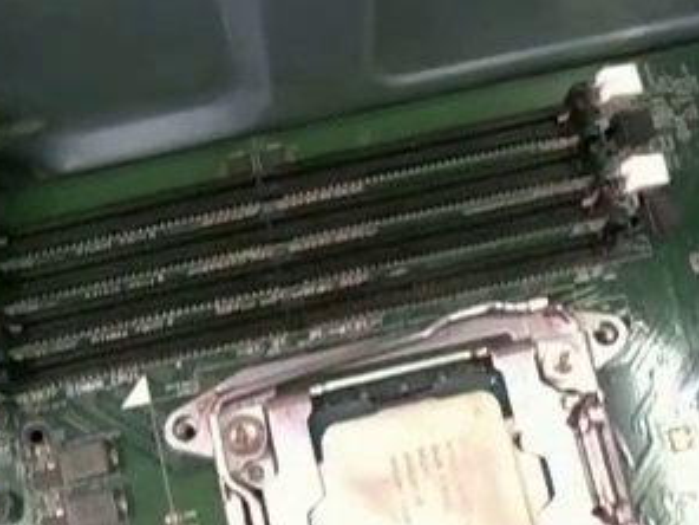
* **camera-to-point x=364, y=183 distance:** 8.5 in
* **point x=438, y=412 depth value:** 7.6 in
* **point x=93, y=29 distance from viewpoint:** 6.8 in
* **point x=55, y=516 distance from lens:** 7.6 in
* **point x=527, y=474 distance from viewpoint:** 7.5 in
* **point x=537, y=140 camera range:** 8.5 in
